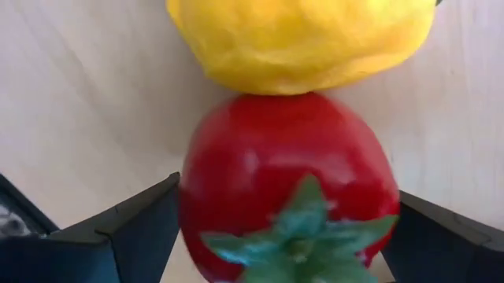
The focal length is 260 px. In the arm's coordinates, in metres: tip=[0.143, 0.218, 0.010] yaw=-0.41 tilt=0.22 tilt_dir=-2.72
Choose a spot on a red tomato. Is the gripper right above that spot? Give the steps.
Red tomato: at (270, 138)
Going straight down, the gripper lands at: (280, 165)
Gap right in the image ≈ -0.003 m
Gap up in the image ≈ 0.037 m
Image right, in the arm's axes = (cos(yaw), sin(yaw)) = (cos(-0.41), sin(-0.41)) = (0.917, -0.399)
Image up, in the arm's axes = (-sin(yaw), cos(yaw)) = (0.399, 0.917)
Move = gap right * image right + gap up * image up = -0.003 * (0.917, -0.399) + 0.037 * (0.399, 0.917) = (0.012, 0.035) m
Goal = tip + move = (0.143, 0.218) + (0.012, 0.035) = (0.155, 0.253) m
Length of the move = sqrt(0.012^2 + 0.035^2) = 0.037 m
Lined up (within 0.02 m)? 0.037 >= 0.02, so no
